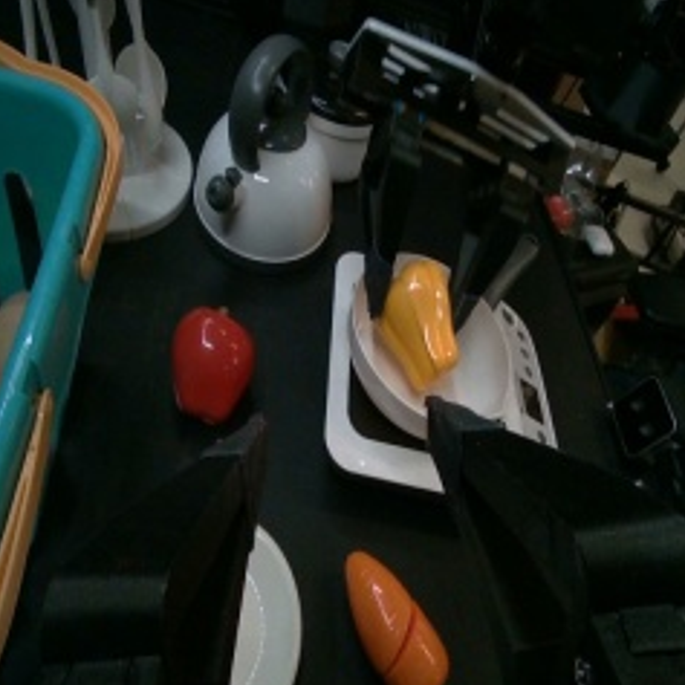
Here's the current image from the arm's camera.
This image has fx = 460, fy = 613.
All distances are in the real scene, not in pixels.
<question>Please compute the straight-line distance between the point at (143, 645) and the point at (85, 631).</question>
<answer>0.009 meters</answer>
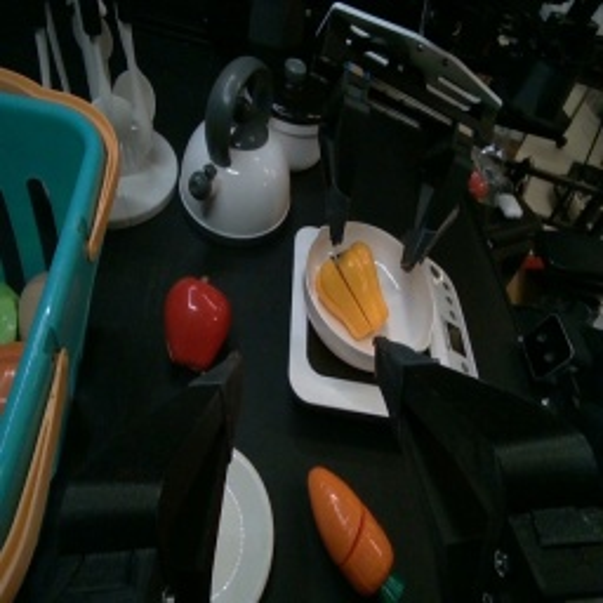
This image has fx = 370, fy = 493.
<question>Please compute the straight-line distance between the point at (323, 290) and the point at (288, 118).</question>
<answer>0.227 meters</answer>
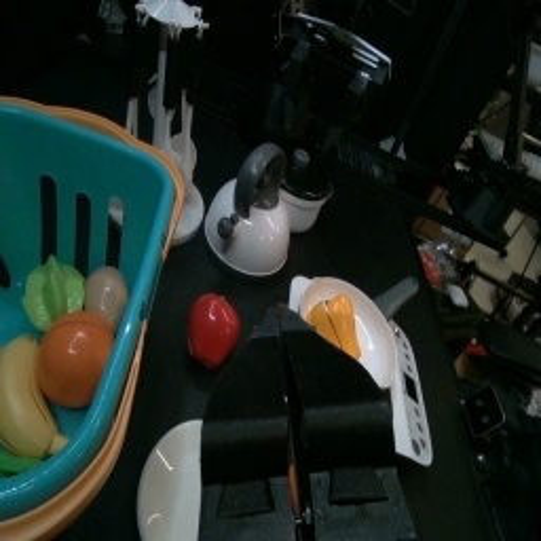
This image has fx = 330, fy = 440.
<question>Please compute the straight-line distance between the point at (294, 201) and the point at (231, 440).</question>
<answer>0.493 meters</answer>
